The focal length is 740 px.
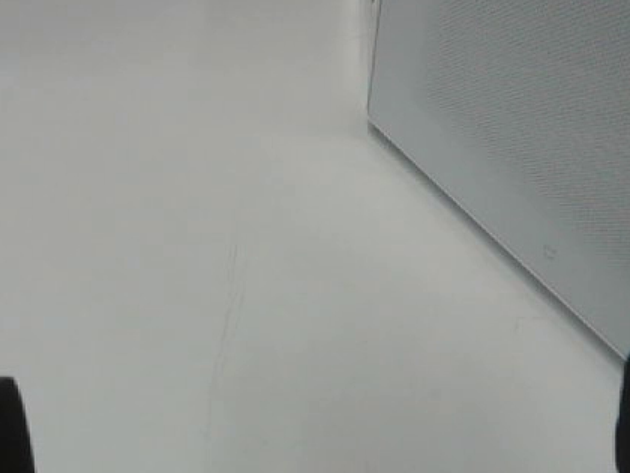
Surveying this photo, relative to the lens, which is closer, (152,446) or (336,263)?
(152,446)

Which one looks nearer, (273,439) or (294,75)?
(273,439)

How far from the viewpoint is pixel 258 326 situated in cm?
46.5

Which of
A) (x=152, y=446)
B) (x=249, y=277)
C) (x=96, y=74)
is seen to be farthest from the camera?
(x=96, y=74)

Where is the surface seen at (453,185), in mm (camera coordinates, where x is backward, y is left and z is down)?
(-518, -97, -36)

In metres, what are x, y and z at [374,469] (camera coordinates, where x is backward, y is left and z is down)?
(-0.404, -0.032, 0.127)

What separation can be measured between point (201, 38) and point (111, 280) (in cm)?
27.7

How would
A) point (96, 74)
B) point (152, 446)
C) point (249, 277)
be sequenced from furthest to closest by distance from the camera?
1. point (96, 74)
2. point (249, 277)
3. point (152, 446)

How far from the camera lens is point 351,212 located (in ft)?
1.741

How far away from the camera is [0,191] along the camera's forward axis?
0.541 meters

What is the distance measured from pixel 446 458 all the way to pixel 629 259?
147 mm

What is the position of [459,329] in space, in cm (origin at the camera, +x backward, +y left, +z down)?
(-46.6, -9.1, 5.9)

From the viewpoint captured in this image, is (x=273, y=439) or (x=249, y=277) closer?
(x=273, y=439)

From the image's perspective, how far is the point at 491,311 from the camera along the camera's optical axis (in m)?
0.474

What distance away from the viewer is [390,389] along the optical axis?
0.436 meters

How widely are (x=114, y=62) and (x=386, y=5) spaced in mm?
265

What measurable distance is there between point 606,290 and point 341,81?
30.1cm

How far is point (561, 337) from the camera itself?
462 mm

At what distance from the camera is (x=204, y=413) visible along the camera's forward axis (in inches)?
16.76

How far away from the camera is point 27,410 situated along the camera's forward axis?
42.6cm

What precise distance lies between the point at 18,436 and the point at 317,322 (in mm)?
354

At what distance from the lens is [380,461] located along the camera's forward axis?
0.407 m

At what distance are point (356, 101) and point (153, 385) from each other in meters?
0.295
